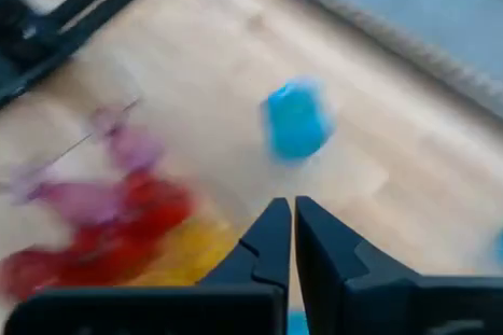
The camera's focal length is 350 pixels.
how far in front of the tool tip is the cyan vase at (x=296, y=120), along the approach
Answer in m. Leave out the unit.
0.277
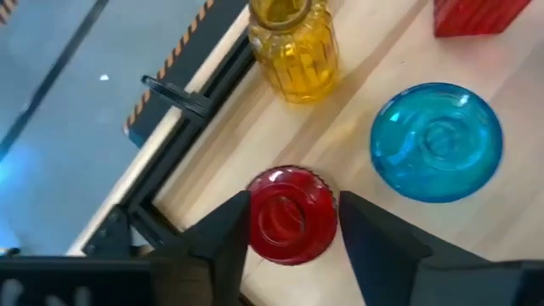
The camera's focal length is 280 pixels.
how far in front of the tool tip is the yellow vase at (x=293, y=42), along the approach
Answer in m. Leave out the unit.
0.081
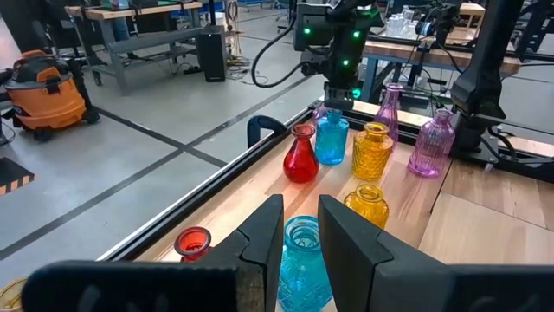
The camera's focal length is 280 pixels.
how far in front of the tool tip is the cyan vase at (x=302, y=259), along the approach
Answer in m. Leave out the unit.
0.122
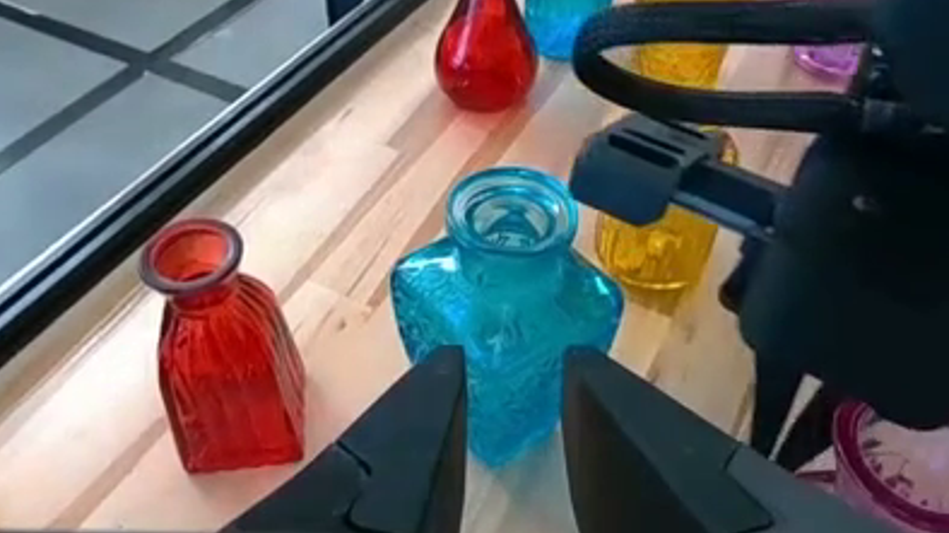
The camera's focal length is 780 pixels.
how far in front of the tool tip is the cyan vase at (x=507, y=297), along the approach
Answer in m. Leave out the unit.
0.152
